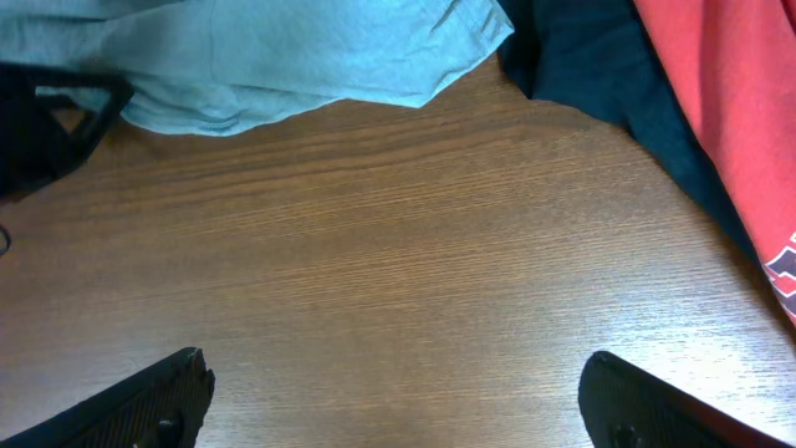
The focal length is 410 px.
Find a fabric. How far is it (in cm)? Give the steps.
Pixel: (230, 64)
Opposite edges: (65, 67), (473, 67)
Size in pixels = 473 - 65 = 408 px
Real size ~ 30.2 cm
Distance from the camera = focal length * real size / size in pixels = 410 * 30.2 / 408 = 30.3 cm
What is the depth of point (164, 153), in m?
0.318
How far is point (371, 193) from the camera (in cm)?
29.6
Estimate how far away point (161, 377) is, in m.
0.077
